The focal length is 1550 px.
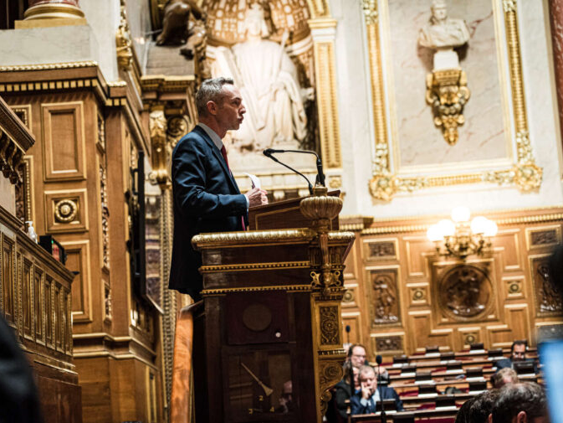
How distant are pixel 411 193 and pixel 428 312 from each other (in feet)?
5.92

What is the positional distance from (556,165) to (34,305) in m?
15.6

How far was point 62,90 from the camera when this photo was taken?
11623 millimetres

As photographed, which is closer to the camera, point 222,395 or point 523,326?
point 222,395

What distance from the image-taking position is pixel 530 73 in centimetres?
2296

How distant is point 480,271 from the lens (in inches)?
875

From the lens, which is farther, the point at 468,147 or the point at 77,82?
the point at 468,147

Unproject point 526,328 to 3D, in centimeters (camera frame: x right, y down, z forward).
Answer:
(347, 166, 2187)

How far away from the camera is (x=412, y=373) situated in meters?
16.7

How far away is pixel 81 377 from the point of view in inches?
447

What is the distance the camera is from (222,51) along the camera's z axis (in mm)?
23647

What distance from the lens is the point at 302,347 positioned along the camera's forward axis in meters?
5.74

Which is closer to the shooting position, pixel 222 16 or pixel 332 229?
pixel 332 229

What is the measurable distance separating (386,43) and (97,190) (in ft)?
39.9

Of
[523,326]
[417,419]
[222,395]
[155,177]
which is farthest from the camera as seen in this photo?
[523,326]

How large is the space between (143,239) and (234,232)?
743cm

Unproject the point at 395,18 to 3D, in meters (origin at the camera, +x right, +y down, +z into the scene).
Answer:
(1.73, -2.93, 23.54)

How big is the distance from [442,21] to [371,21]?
1.06 meters

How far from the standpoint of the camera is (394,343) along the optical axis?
2205 centimetres

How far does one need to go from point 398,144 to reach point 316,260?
17.4m

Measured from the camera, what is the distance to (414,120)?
918 inches

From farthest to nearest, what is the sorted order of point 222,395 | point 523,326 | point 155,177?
point 523,326, point 155,177, point 222,395

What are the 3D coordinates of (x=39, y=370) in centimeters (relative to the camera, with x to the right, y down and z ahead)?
(-116, 77, 745)
